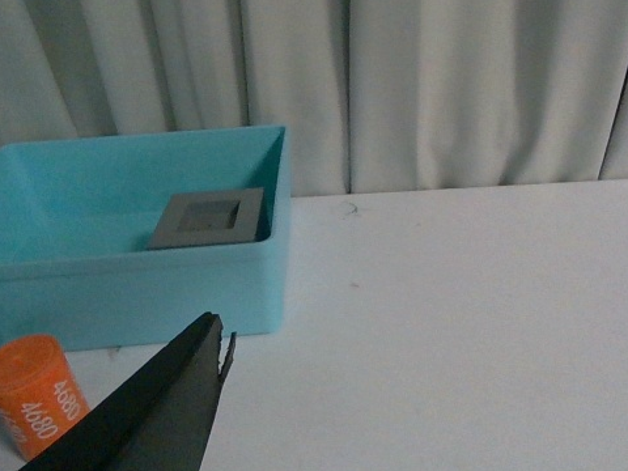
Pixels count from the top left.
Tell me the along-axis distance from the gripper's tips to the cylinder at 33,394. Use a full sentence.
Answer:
The cylinder at 33,394 lies ahead of the gripper tips, along the gripper axis, by 14.5 centimeters.
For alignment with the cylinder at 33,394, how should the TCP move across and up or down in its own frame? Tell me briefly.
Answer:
Move 22.2 centimeters left and 20.1 centimeters down.
